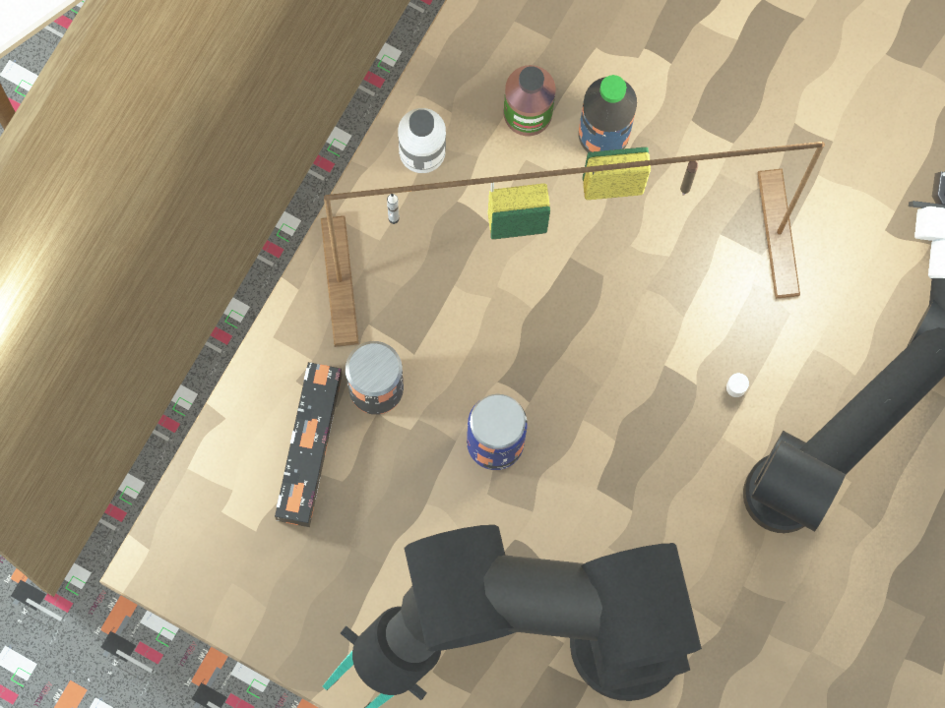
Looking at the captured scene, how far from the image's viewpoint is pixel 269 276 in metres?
4.238

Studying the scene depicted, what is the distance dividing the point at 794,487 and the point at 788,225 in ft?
1.669

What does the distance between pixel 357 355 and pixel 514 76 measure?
1.285 ft

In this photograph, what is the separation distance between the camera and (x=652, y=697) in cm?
319.6

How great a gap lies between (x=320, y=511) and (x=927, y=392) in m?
0.730

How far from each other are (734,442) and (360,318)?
0.476 m

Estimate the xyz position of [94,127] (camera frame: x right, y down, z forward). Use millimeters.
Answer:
(-417, -250, 2985)

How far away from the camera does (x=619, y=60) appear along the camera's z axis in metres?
3.359

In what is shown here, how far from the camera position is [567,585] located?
2809 mm

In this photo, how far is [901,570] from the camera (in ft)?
10.600

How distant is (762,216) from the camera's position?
10.892 ft

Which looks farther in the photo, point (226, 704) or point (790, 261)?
point (226, 704)

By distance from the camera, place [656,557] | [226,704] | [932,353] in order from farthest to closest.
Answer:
1. [226,704]
2. [932,353]
3. [656,557]

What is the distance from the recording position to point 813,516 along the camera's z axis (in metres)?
2.901

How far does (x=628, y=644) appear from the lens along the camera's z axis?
2772 millimetres

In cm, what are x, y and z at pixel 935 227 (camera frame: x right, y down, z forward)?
(54.9, -15.0, 321.1)

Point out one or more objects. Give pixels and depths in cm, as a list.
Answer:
- can [374, 378]: 314.8 cm

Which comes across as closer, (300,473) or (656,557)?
(656,557)
